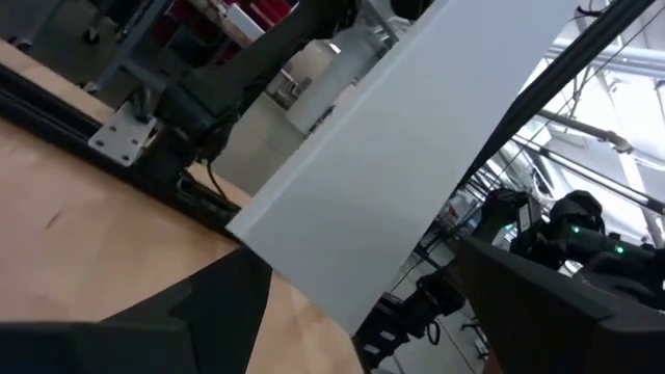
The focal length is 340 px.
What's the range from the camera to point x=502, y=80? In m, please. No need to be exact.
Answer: About 0.12 m.
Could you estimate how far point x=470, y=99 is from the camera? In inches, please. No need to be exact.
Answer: About 5 in.
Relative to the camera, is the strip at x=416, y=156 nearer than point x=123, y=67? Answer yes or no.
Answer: Yes.
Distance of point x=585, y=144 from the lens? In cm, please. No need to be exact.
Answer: About 317 cm.
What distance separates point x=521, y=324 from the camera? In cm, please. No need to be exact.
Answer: About 7 cm.
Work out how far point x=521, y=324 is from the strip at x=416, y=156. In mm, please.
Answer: About 56 mm.
